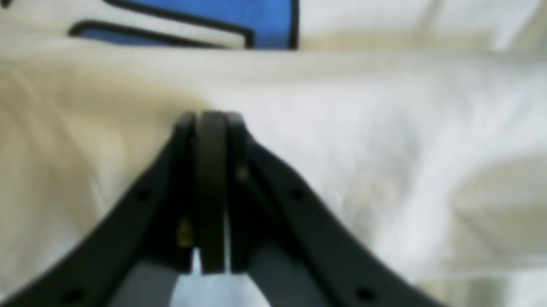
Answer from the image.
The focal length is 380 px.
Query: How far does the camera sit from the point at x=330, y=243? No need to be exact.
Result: Roughly 0.07 m from the viewpoint.
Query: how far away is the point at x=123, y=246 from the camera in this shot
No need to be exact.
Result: Estimated at 0.07 m.
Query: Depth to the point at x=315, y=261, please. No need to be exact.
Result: 0.07 m from the camera.
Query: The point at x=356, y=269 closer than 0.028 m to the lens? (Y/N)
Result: N
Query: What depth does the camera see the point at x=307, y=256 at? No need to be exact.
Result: 0.07 m or so.
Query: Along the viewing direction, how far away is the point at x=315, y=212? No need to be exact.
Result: It's about 0.08 m away.
